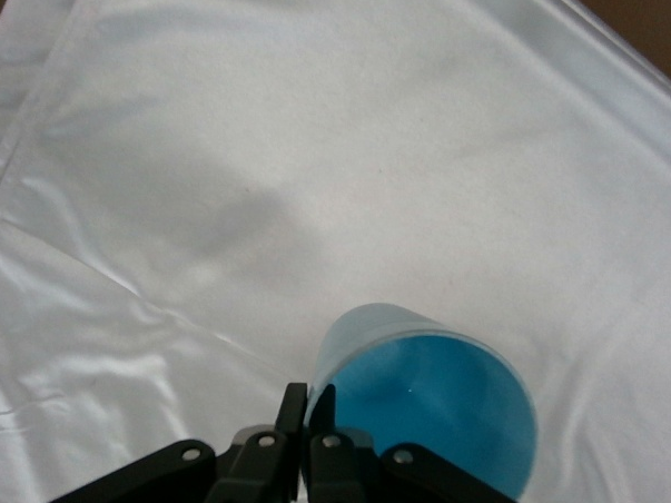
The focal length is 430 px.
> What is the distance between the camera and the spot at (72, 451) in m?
0.372 m.
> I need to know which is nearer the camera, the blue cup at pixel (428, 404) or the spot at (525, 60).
The blue cup at pixel (428, 404).
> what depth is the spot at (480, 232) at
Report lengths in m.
0.334 m.
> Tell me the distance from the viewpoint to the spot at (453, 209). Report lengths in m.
0.331 m.
